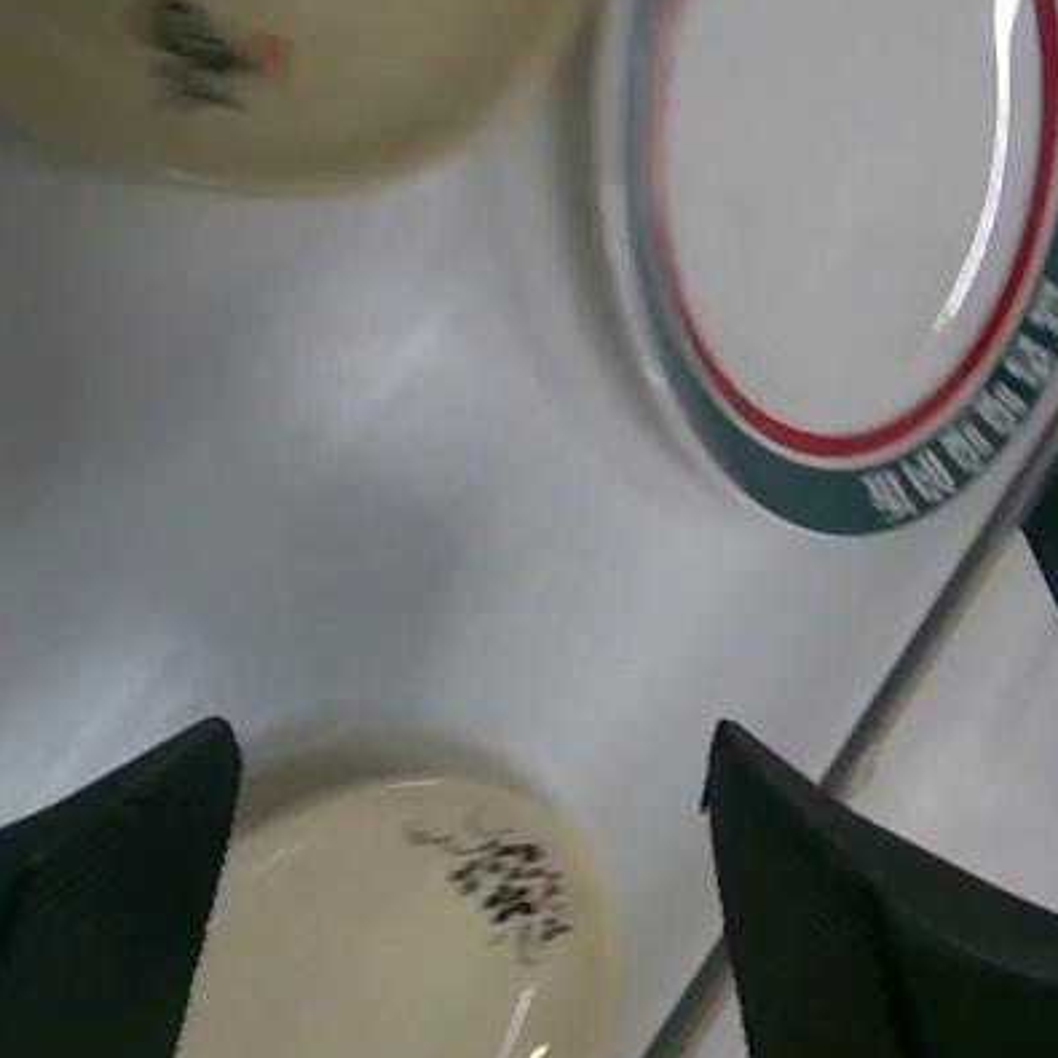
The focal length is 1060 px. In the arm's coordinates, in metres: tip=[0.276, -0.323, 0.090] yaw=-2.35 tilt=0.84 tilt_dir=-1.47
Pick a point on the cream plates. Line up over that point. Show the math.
Cream plates: at (218, 62)
Where the gripper would land: (252, 619)
Offset right in the image ≈ -0.004 m
Offset up in the image ≈ 0.100 m
Image right, in the arm's axes = (cos(yaw), sin(yaw)) = (cos(-2.35), sin(-2.35)) = (-0.703, -0.711)
Image up, in the arm's axes = (-sin(yaw), cos(yaw)) = (0.711, -0.703)
Move = offset right × image right + offset up × image up = -0.004 × (-0.703, -0.711) + 0.100 × (0.711, -0.703) = (0.074, -0.067) m
Goal = tip + move = (0.276, -0.323) + (0.074, -0.067) = (0.350, -0.390) m
Distance to move = √(0.074² + (-0.067)²) = 0.100 m
Already lined up (within 0.02 m)? 0.100 ≥ 0.02, so no
